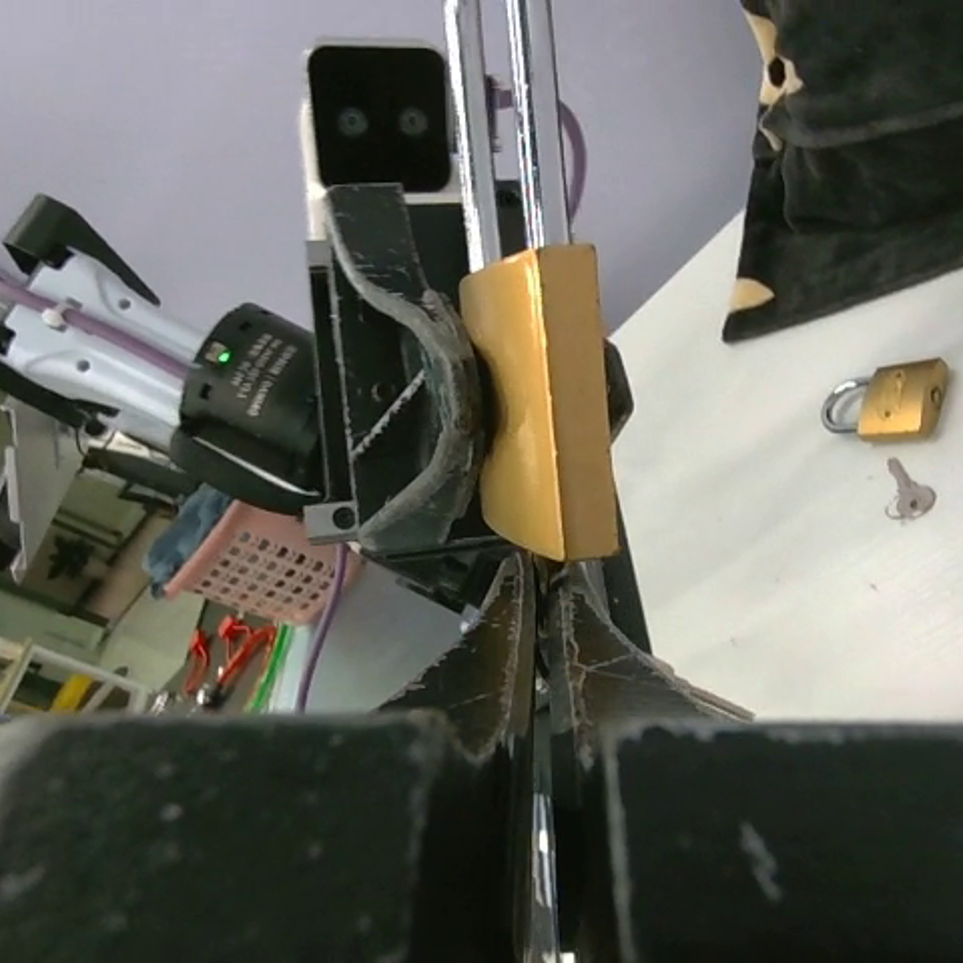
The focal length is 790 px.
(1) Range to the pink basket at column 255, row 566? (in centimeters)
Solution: 89.7 centimeters.
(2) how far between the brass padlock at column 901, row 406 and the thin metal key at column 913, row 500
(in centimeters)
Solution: 5.5 centimeters.
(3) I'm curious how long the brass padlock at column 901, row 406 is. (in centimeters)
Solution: 7.5 centimeters.
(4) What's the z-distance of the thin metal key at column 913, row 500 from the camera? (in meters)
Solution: 0.415 meters.
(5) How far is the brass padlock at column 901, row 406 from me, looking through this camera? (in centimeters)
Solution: 43.2 centimeters.
